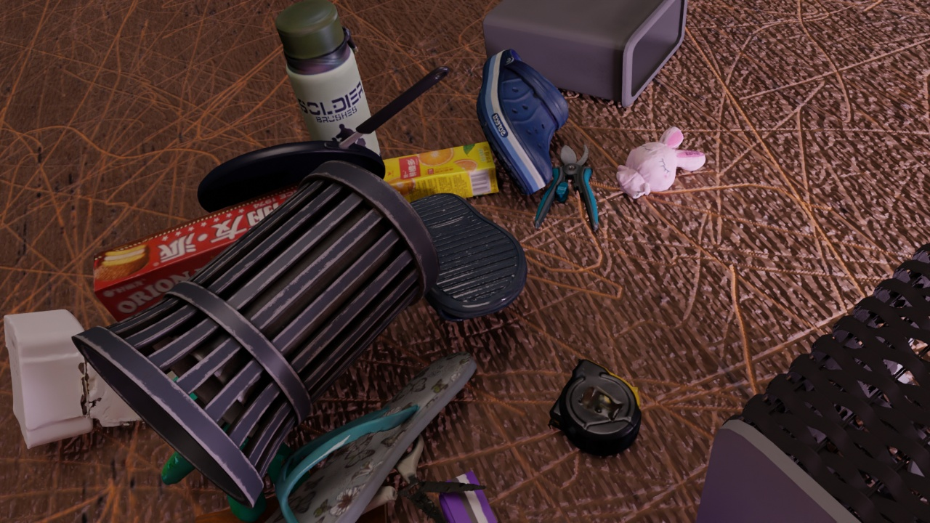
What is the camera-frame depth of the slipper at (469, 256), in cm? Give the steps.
Edge pixels: (448, 193), (470, 319)
Physical size across the view ≈ 13.1 cm
Size in pixels = √((470 - 448)² + (319 - 193)²) = 128 px
Focal length ≈ 670 px
Depth = focal length × physical size / size in pixels = 670 × 13.1 / 128 = 68.6 cm
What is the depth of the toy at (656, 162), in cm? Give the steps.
Edge pixels: (632, 198), (701, 152)
Physical size across the view ≈ 9.5 cm
Size in pixels = √((701 - 632)² + (198 - 152)²) = 83 px
Depth = focal length × physical size / size in pixels = 670 × 9.5 / 83 = 76.7 cm
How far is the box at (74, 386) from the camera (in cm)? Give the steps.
Edge pixels: (47, 310), (78, 435)
Physical size across the view ≈ 12.2 cm
Size in pixels = √((78 - 47)² + (435 - 310)²) = 129 px
Depth = focal length × physical size / size in pixels = 670 × 12.2 / 129 = 63.4 cm
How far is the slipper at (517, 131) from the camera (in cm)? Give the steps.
Edge pixels: (485, 62), (552, 178)
Physical size across the view ≈ 16.4 cm
Size in pixels = √((552 - 485)² + (178 - 62)²) = 134 px
Depth = focal length × physical size / size in pixels = 670 × 16.4 / 134 = 82.0 cm
